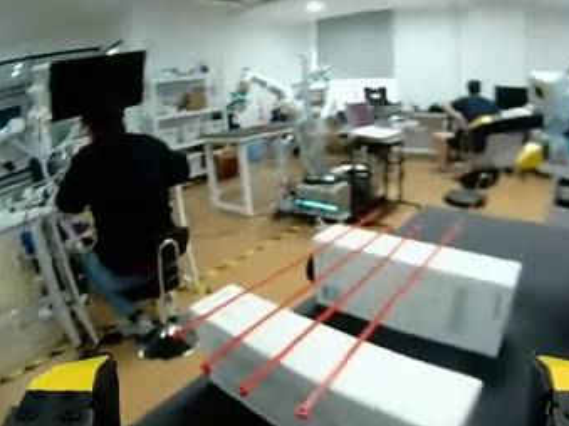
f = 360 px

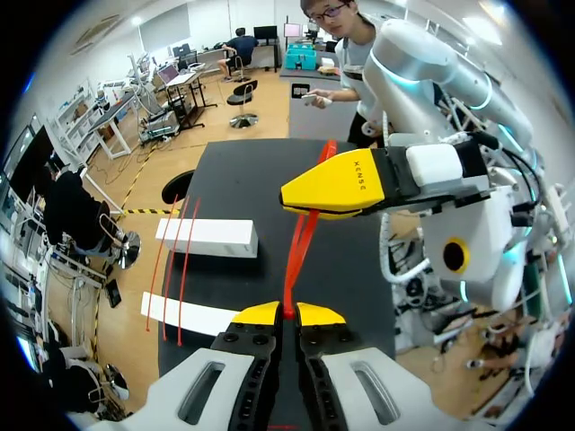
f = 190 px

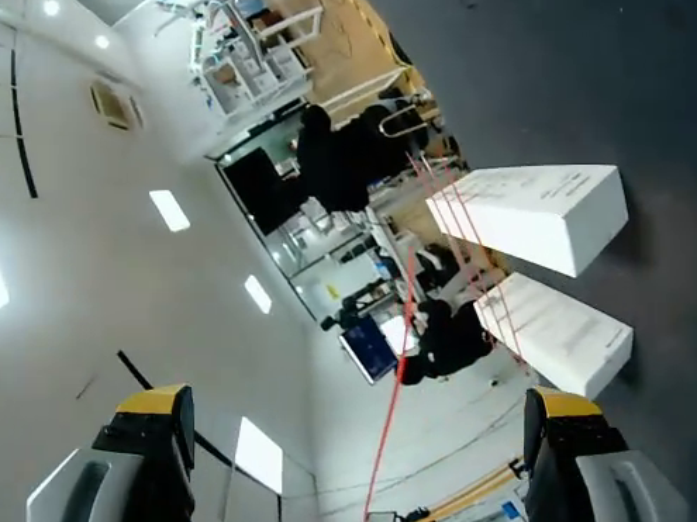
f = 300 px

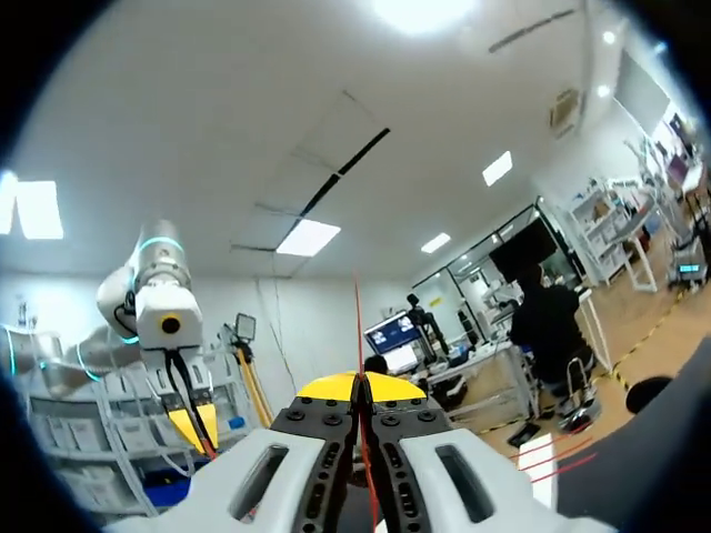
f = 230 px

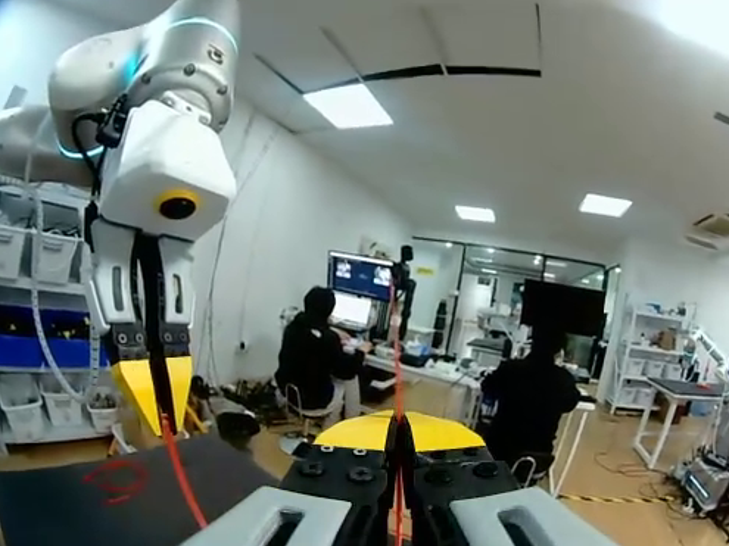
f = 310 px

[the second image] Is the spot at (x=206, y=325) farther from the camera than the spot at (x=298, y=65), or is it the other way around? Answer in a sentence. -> Between the spot at (x=206, y=325) and the spot at (x=298, y=65), the more distant from the lens is the spot at (x=298, y=65).
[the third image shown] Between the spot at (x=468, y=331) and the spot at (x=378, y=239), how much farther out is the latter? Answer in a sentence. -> Compared with the spot at (x=468, y=331), the spot at (x=378, y=239) is farther from the lens by 40 cm.
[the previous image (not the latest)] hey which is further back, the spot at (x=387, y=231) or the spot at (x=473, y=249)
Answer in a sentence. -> Between the spot at (x=387, y=231) and the spot at (x=473, y=249), the more distant from the lens is the spot at (x=473, y=249).
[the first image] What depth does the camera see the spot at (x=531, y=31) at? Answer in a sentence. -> The distance from the camera to the spot at (x=531, y=31) is 339 cm.
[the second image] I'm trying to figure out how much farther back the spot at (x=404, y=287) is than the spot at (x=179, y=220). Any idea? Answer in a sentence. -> Along the optical axis, the spot at (x=404, y=287) is offset behind the spot at (x=179, y=220) by 63 cm.
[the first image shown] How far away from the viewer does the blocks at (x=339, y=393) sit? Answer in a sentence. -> The blocks at (x=339, y=393) appears at a camera distance of 23 cm.
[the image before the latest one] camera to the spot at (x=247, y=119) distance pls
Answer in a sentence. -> From the lens, the spot at (x=247, y=119) is about 111 cm away.
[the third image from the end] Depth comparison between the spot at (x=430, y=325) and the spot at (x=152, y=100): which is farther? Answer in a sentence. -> Between the spot at (x=430, y=325) and the spot at (x=152, y=100), the more distant from the lens is the spot at (x=152, y=100).
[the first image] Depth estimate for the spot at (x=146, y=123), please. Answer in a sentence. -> In camera coordinates, the spot at (x=146, y=123) has a depth of 444 cm.
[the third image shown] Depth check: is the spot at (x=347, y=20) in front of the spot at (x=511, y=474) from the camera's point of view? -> no
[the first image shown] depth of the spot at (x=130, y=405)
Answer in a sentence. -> The estimated depth of the spot at (x=130, y=405) from the camera is 123 cm.
